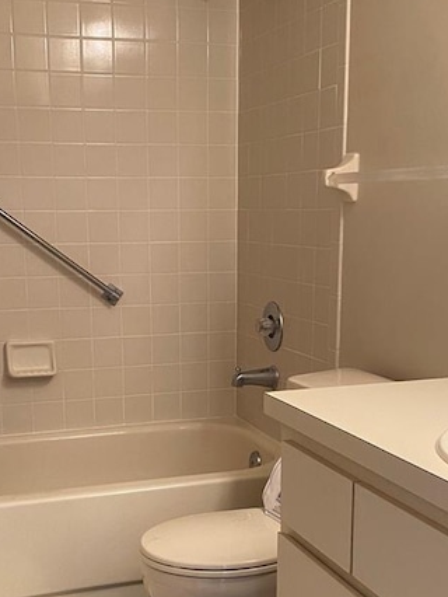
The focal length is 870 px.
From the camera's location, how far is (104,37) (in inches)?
119

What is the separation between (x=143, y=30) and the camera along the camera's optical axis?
10.0ft

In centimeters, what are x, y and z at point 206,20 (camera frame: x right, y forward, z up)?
(-6, 312, 94)

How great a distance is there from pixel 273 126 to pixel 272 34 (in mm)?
282

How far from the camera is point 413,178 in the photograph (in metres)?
2.03

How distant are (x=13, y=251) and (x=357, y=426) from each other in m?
1.89

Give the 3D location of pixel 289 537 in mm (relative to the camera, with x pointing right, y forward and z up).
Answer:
(122, 1592, -446)

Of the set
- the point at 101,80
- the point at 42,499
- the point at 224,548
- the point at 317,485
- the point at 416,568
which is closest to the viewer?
the point at 416,568

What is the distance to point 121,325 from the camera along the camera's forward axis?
10.2ft

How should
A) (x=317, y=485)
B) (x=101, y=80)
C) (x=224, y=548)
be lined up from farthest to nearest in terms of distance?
1. (x=101, y=80)
2. (x=224, y=548)
3. (x=317, y=485)

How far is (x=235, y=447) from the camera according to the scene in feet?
10.1

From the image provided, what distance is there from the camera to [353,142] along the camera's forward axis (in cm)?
241

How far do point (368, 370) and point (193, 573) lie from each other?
30.6 inches

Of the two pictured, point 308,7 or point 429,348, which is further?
point 308,7

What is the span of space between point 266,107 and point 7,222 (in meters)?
0.93

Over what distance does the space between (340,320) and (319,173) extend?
44 cm

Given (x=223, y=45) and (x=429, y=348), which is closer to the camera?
(x=429, y=348)

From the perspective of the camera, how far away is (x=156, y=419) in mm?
3192

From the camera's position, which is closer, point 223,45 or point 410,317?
point 410,317

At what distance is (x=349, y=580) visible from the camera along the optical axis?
54.8 inches

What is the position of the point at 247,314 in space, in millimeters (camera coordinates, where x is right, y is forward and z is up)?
(83, 3164, -61)

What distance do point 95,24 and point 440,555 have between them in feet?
7.70

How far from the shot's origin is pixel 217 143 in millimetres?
3187
